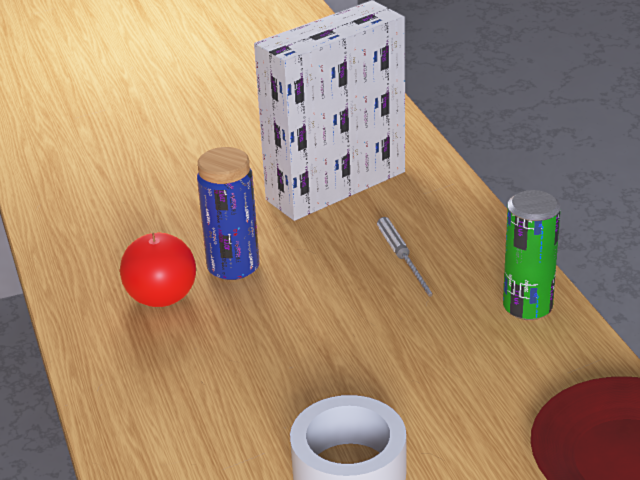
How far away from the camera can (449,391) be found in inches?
51.19

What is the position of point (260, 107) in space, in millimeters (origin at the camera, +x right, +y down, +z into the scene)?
(-69, -153, 1521)

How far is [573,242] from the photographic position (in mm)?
2720

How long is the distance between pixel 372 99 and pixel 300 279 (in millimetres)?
240

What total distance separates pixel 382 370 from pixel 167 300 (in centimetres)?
24.6

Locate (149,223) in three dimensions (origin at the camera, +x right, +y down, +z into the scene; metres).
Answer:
(-0.203, -0.020, 1.566)

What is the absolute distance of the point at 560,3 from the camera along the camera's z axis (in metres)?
3.663

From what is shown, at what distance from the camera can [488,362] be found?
4.376ft

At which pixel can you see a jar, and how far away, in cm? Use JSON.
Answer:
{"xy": [228, 213], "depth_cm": 140.8}

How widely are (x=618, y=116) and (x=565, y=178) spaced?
314mm

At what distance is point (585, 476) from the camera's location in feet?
3.912

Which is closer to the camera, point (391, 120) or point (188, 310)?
point (188, 310)

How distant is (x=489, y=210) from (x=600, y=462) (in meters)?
0.431

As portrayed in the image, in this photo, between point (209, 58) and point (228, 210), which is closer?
point (228, 210)

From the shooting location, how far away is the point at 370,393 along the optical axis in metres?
1.302

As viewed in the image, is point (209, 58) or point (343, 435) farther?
point (209, 58)

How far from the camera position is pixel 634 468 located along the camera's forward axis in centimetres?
119.8

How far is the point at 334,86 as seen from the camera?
1500 millimetres
